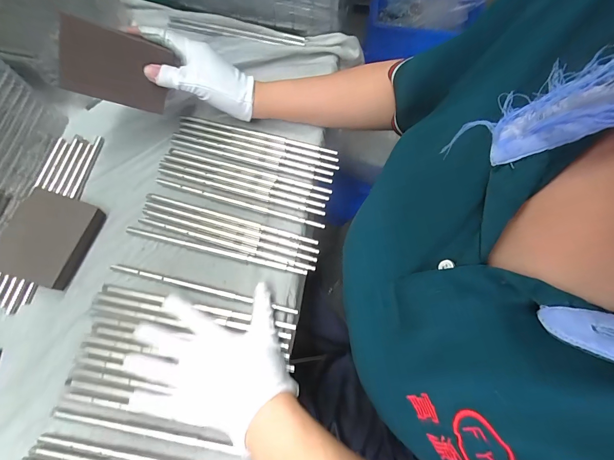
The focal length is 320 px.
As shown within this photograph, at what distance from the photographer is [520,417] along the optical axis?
0.529 feet

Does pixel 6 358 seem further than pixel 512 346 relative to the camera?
Yes

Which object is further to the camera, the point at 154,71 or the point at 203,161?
the point at 203,161

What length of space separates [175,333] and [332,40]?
0.430m

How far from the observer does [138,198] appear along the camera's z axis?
0.384 m

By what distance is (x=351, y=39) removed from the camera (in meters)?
0.457

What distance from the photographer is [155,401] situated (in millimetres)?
302

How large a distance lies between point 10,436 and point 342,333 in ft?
1.298

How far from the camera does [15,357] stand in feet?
1.070

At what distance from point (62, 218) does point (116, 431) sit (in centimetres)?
22.7

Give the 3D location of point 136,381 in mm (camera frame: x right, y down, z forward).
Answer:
(-166, 148, 312)

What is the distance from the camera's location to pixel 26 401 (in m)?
0.310

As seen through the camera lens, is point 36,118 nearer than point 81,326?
No

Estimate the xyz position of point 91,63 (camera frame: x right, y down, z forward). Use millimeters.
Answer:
(-212, -164, 314)

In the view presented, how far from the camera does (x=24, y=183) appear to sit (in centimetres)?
37.9

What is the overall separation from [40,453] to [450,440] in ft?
1.163

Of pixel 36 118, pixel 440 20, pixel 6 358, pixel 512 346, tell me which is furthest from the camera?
pixel 440 20

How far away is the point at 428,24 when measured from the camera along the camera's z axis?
3.679 feet

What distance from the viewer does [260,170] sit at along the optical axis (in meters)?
0.394

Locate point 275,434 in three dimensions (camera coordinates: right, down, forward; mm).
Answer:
(-24, 152, 239)

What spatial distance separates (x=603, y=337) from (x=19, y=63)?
0.584 meters

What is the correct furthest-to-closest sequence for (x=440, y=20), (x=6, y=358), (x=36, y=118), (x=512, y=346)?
(x=440, y=20), (x=36, y=118), (x=6, y=358), (x=512, y=346)

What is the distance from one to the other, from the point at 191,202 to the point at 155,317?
0.134 meters
